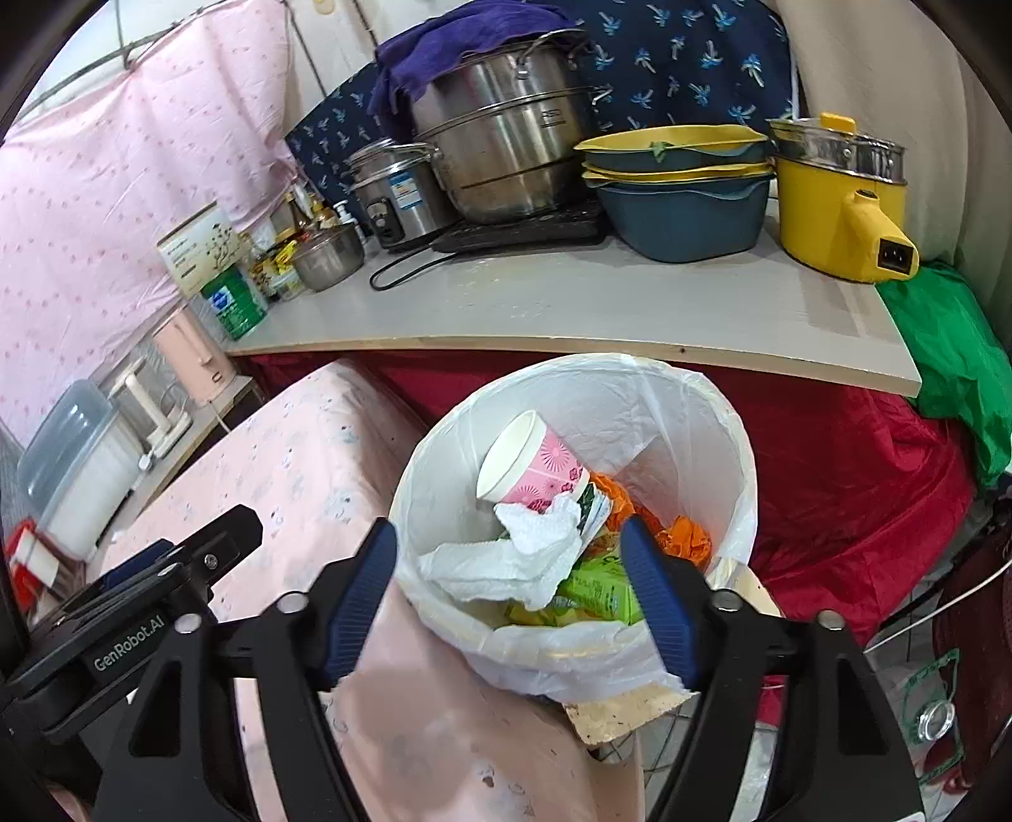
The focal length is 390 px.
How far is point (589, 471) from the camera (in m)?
0.403
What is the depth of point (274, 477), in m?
0.378
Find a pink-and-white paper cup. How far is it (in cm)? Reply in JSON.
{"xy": [529, 466], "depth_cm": 32.6}
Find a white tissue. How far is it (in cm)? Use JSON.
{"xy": [525, 566], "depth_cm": 26.1}
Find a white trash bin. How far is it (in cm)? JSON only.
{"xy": [651, 423], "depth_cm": 32.4}
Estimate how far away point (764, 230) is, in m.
0.398
